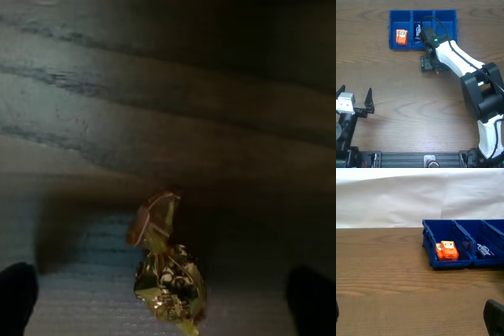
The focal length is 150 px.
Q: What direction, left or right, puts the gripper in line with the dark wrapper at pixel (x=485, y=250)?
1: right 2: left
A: 1
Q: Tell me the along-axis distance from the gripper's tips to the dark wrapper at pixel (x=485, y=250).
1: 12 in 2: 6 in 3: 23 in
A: 1
